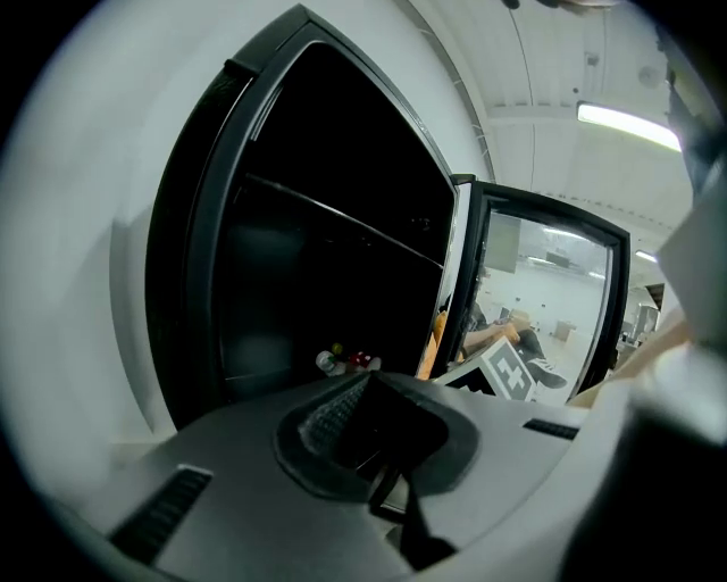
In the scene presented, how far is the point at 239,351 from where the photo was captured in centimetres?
32.9

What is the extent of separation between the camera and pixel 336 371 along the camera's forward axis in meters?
0.346

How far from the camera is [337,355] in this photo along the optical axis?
0.414m

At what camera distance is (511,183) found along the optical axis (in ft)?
7.187

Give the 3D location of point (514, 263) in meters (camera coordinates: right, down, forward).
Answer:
(0.276, -0.049, 0.263)

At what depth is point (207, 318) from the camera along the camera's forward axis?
69 millimetres

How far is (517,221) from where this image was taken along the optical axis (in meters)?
0.252

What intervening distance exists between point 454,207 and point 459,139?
4.899ft

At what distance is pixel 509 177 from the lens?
2.083 meters

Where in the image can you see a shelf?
[340,222]

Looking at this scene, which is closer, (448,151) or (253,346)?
(253,346)

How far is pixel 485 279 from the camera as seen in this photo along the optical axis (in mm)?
286

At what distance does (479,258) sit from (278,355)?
1.667 ft

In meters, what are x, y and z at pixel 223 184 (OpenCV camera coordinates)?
(-0.069, -0.050, 0.060)

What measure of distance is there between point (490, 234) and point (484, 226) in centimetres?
2.6

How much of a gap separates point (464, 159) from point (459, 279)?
1.624 metres

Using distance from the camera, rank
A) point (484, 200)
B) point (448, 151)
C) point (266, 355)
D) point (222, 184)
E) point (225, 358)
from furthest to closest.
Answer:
point (448, 151) → point (266, 355) → point (225, 358) → point (484, 200) → point (222, 184)

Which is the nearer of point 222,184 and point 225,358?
point 222,184
